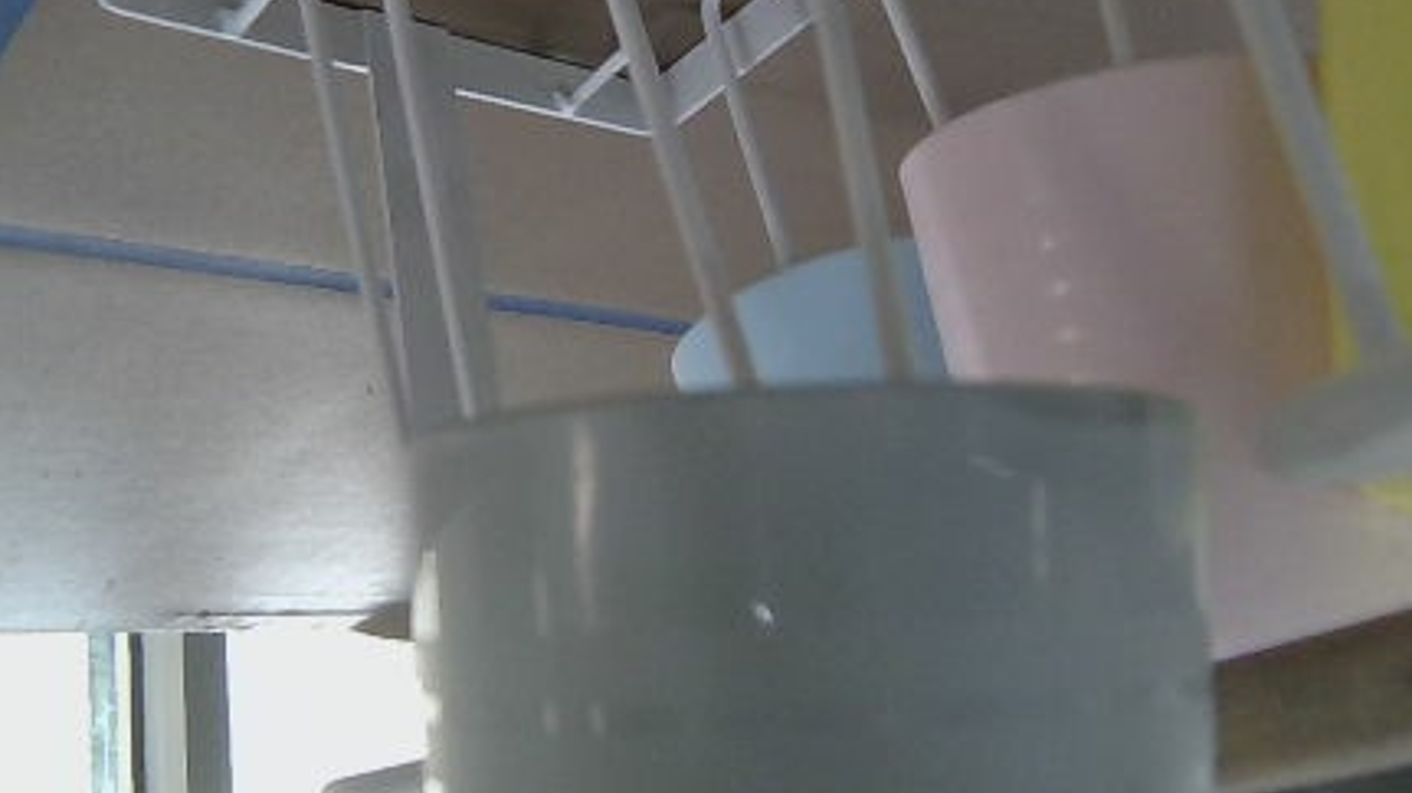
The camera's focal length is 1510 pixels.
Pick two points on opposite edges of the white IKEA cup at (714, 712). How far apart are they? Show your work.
Actual span ≈ 6.6 cm
Edges: (434, 717), (1211, 704)
Apparent span = √((1211 - 434)² + (717 - 704)²) = 777 px
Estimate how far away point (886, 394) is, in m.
0.115
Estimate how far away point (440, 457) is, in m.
0.132
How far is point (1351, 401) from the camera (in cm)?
8.9
